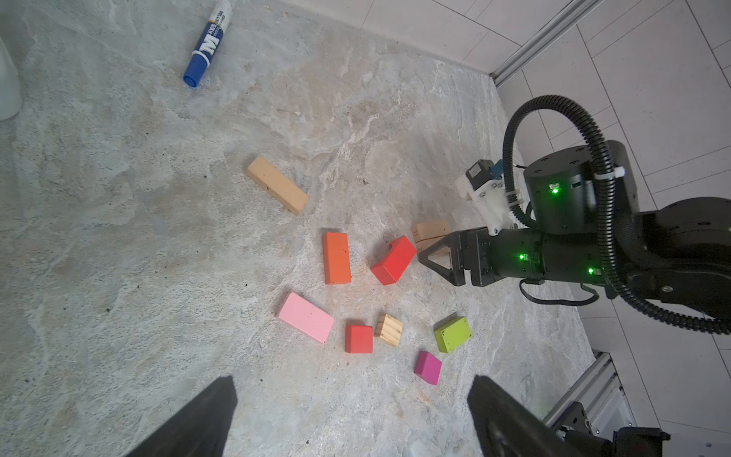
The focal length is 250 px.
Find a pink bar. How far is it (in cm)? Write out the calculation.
Location: (298, 313)
Edge pixels: (283, 304), (330, 331)
Span in the image = sqrt((330 - 283)^2 + (331 - 304)^2) = 54 px
Physical span: about 6.0 cm
Distance = focal length * physical span / span in the image = 250 * 6.0 / 54 = 27.8 cm
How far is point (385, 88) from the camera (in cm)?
46.9
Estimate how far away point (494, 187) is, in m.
0.327
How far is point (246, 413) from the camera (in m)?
0.246
